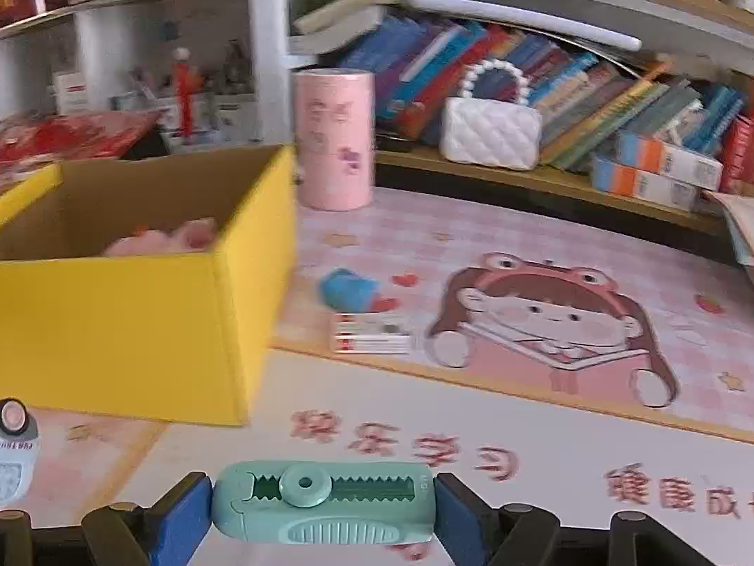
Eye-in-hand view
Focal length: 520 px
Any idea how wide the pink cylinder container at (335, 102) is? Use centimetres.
About 8.7cm
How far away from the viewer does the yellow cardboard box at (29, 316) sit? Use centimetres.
About 28.4cm
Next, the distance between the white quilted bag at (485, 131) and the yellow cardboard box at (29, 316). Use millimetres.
About 567mm
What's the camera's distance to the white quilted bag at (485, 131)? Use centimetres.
About 59.7cm
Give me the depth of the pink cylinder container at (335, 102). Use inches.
About 20.6in
